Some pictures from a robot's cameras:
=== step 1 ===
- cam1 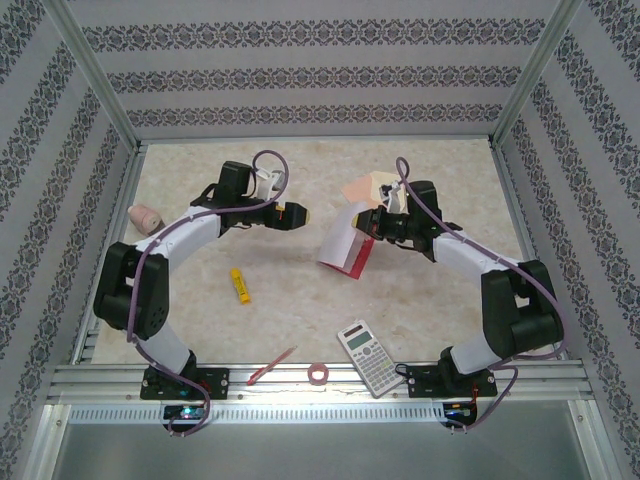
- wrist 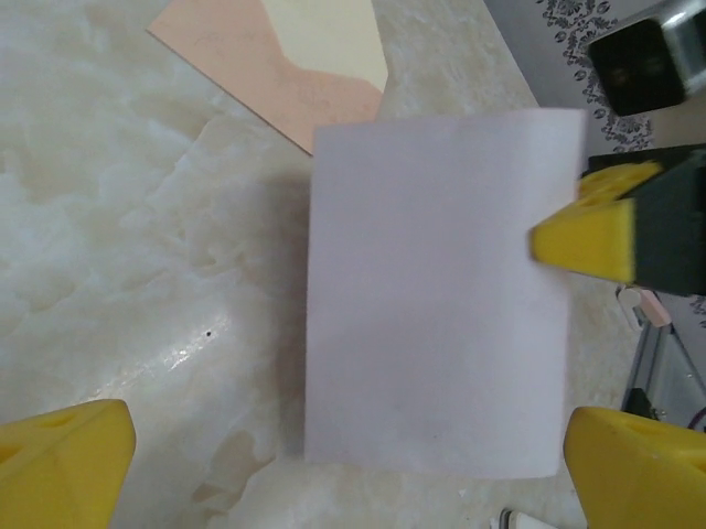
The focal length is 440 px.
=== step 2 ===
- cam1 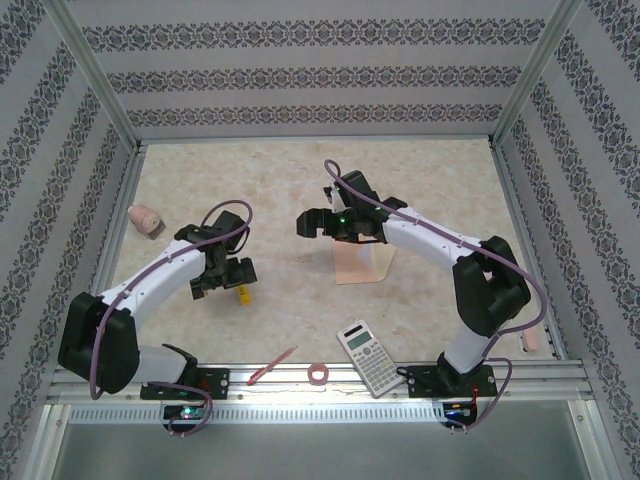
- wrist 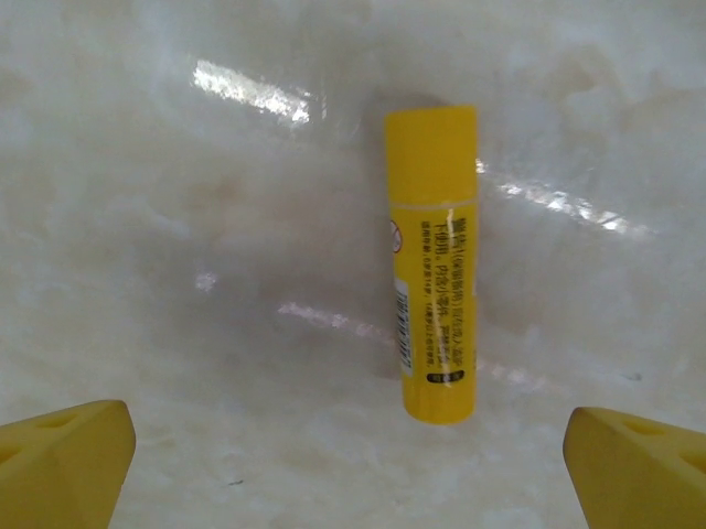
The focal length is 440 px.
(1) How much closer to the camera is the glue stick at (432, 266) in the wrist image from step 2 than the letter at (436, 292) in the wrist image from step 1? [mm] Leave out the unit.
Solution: 70
